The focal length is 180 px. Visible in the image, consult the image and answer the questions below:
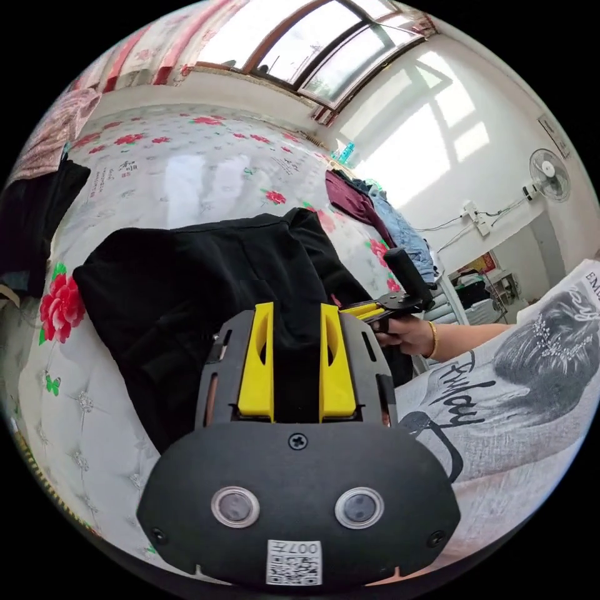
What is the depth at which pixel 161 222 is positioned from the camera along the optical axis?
0.864ft

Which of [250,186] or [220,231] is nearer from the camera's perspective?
[220,231]

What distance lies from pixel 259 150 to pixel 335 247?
640mm

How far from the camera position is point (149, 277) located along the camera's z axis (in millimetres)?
195

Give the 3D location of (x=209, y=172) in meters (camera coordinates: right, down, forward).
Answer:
(-0.277, -0.397, 0.395)

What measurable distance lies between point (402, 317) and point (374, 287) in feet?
0.957

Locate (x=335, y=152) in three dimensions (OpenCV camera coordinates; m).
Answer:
(0.309, -1.397, 1.235)

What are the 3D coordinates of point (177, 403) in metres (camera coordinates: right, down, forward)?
(-0.146, 0.115, 0.155)

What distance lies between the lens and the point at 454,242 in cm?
111.4

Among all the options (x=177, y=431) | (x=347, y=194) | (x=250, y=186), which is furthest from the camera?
(x=347, y=194)

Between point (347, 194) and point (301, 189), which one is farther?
point (347, 194)

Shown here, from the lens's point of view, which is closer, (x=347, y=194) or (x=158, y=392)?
(x=158, y=392)

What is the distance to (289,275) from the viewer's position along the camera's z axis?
0.283m

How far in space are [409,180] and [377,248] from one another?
3.655ft

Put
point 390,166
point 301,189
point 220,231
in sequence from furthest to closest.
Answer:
point 390,166
point 301,189
point 220,231

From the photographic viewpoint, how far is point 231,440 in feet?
0.145

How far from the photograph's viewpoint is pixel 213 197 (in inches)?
14.14

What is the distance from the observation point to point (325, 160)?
1.057 meters

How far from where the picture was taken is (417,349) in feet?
0.948

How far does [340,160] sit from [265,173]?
4.220ft

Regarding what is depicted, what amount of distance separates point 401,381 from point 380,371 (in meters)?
0.405

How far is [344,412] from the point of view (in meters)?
0.060

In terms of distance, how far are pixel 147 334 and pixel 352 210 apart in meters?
0.875
